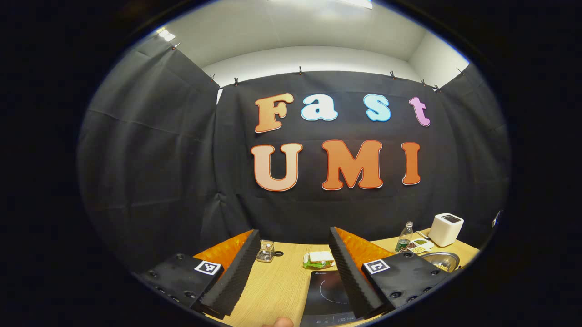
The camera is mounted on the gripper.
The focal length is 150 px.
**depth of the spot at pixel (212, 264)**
0.063 m

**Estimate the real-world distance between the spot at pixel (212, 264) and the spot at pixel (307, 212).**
0.796 m

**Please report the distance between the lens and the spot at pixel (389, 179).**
0.721 m

